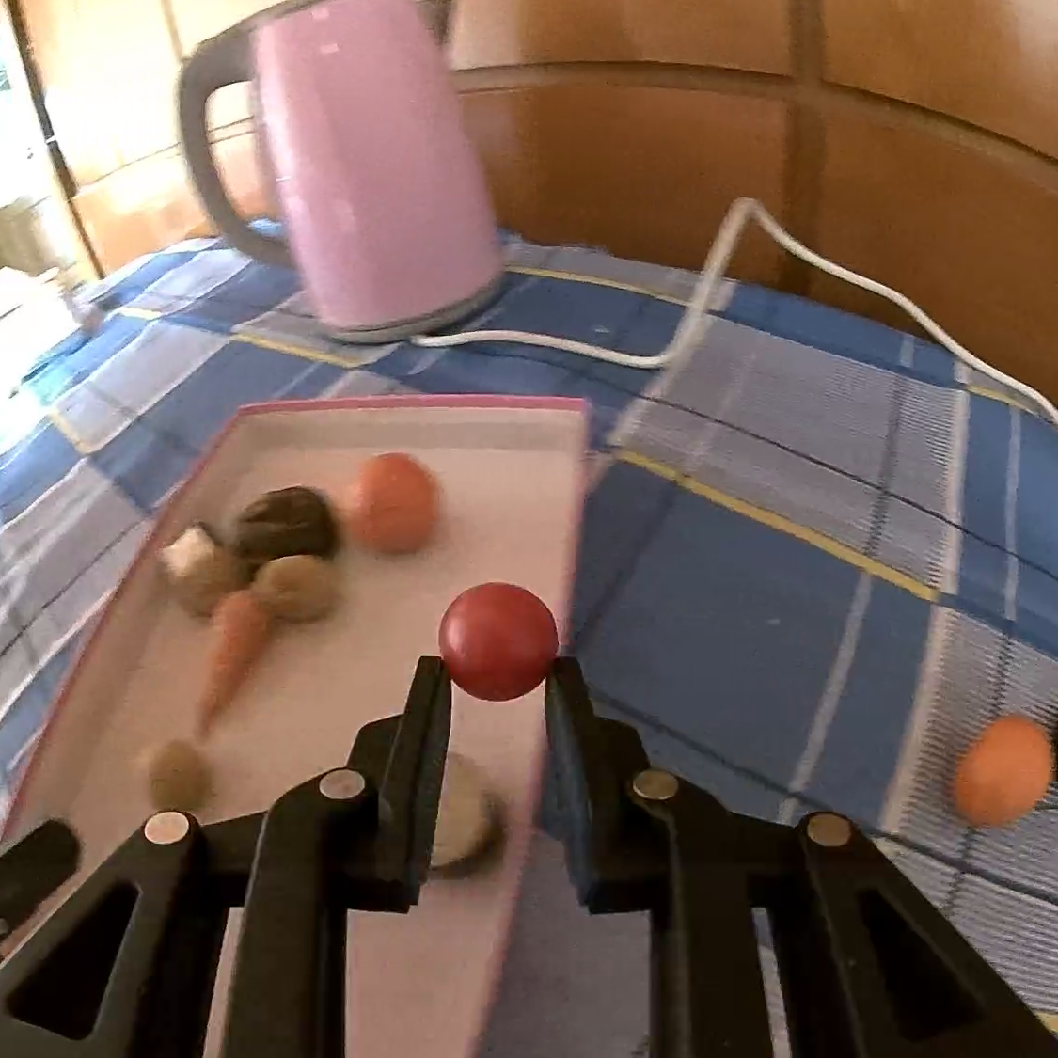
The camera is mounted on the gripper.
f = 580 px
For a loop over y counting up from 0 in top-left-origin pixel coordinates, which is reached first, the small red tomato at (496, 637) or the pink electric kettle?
The pink electric kettle
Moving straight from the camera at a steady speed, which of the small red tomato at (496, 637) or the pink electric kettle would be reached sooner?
The small red tomato
